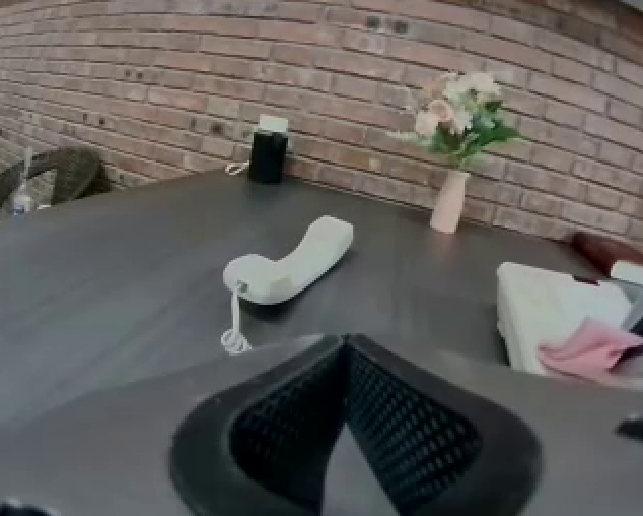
Estimate the real-world distance between the spot at [550, 256] and the spot at [86, 143]. approx. 59.4 inches
How far back from the spot at [132, 252] is the spot at [426, 242] along the optical axis? approx. 8.6 inches
So how far away from us is the spot at [276, 76] in this picture? approx. 28.1 inches
what is distance of the spot at [520, 108] to the camera approx. 23.7 inches
